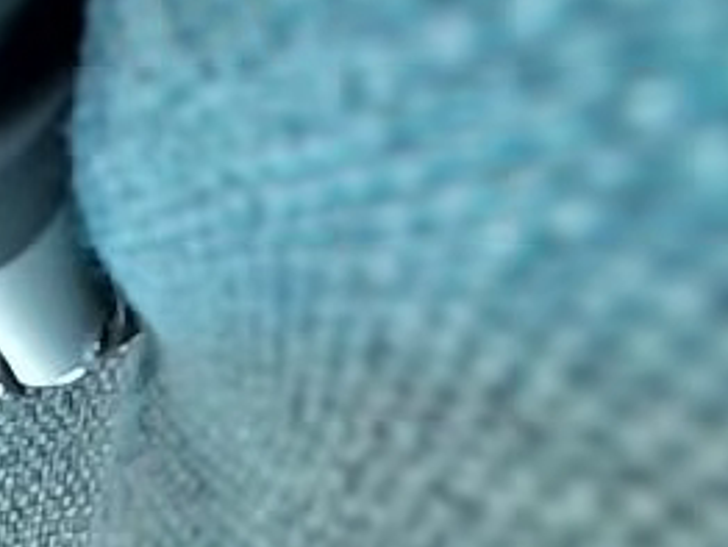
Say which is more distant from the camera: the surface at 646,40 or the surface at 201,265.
surface at 201,265
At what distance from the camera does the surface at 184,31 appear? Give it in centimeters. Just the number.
8.1
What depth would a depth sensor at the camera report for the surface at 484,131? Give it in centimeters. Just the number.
6.4
